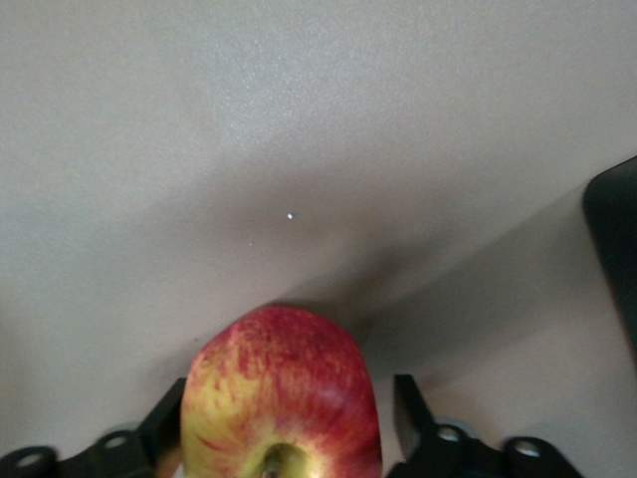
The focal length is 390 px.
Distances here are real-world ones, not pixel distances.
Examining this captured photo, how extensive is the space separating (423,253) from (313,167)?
0.06m

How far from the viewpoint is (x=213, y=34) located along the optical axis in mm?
142

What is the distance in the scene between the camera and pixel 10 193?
150 mm

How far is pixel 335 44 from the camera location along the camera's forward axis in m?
0.14

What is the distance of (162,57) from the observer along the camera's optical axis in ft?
0.47

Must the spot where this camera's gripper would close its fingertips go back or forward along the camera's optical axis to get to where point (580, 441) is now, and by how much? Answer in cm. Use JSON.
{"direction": "forward", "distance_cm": 2.6}

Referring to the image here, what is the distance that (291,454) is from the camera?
0.11 meters

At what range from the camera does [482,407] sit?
0.601ft

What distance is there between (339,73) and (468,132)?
0.06 metres

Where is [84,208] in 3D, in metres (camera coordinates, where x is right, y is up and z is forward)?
(-0.095, 0.014, 0.153)

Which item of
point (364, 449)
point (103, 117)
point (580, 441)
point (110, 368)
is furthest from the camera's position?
point (580, 441)

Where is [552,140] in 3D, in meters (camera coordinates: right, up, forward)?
(0.095, 0.042, 0.156)

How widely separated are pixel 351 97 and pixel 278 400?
11.1 centimetres

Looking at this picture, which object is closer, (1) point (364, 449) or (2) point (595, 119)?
(1) point (364, 449)

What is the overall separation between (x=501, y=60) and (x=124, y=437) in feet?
0.60

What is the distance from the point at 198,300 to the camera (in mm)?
164

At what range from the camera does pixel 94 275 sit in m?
0.16

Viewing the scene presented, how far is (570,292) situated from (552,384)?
47mm

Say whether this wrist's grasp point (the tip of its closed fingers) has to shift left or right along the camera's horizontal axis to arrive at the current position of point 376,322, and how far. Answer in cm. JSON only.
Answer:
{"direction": "right", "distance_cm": 3.5}

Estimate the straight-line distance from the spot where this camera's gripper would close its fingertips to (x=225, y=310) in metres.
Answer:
0.05

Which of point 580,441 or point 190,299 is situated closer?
point 190,299

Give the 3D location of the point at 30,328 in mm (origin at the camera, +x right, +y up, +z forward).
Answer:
(-124, -36, 163)

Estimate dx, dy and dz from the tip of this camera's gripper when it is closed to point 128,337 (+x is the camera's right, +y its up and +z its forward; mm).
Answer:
(-73, 22, 2)

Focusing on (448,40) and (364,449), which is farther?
(448,40)

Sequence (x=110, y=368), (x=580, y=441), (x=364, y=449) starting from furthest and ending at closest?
(x=580, y=441) → (x=110, y=368) → (x=364, y=449)

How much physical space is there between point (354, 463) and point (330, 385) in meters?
0.02

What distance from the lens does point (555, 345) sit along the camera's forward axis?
178mm
